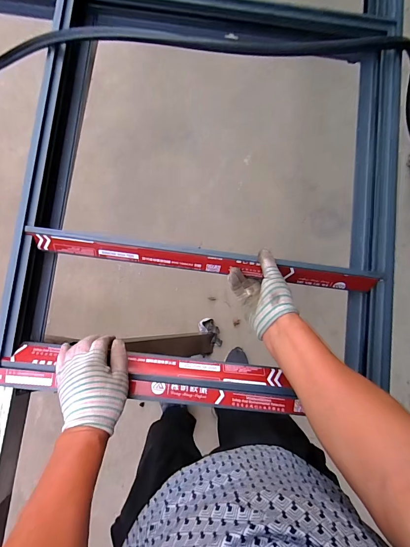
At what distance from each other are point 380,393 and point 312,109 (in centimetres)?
131.7

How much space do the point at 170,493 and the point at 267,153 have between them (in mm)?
1265

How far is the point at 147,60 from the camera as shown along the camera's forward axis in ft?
4.20

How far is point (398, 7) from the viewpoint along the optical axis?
583mm

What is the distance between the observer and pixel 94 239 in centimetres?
52.8

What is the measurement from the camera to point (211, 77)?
1.26 meters

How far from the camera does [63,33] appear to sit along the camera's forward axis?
54.6 centimetres

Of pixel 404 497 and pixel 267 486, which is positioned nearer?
pixel 404 497

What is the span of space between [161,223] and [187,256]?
88.3 centimetres

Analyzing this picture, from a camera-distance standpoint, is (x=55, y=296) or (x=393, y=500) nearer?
(x=393, y=500)

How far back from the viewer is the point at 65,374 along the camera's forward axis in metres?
0.46

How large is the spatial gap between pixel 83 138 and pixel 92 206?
0.28 meters

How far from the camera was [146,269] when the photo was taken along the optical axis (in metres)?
1.33

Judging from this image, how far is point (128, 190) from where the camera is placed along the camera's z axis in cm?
136.9

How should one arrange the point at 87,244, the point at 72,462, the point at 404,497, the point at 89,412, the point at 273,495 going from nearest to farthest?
the point at 404,497 → the point at 273,495 → the point at 72,462 → the point at 89,412 → the point at 87,244

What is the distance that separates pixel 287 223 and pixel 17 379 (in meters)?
1.20

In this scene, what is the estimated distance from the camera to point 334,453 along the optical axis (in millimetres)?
347

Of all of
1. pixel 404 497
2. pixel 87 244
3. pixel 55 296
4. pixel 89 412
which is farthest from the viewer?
pixel 55 296

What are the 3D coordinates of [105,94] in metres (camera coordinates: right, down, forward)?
(-0.416, -0.745, 1.305)

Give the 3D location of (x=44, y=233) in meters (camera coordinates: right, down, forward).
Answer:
(-0.269, -0.067, 0.526)

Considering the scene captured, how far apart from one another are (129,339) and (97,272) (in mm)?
310

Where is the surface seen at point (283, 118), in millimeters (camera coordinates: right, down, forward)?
(341, -672, 1357)
